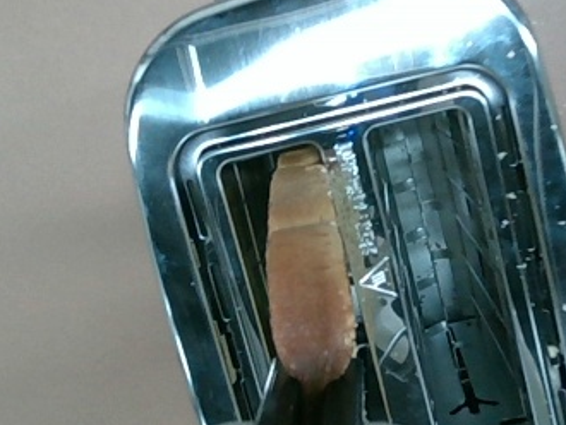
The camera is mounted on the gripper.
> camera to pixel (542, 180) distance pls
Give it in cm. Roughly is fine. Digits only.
22
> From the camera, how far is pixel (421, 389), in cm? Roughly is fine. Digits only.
24
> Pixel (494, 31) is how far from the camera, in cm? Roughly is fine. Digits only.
21
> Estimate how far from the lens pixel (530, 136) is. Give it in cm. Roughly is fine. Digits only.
22
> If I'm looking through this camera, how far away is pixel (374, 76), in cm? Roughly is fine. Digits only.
22
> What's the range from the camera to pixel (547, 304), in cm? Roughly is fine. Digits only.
23
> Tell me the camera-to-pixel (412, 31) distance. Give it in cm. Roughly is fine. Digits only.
21
